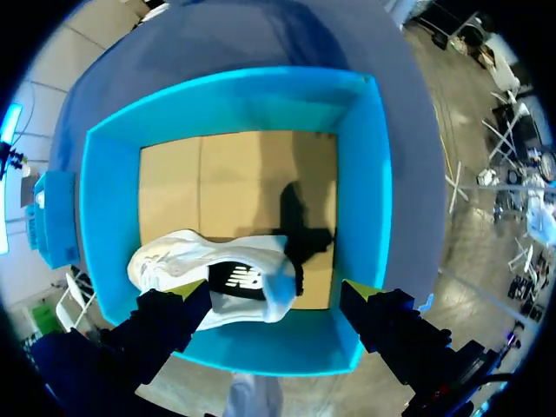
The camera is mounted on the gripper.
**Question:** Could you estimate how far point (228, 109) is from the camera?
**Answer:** 18.7 centimetres.

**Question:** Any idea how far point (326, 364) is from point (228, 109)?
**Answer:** 30.9 centimetres.

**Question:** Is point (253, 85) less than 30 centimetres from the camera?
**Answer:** Yes.

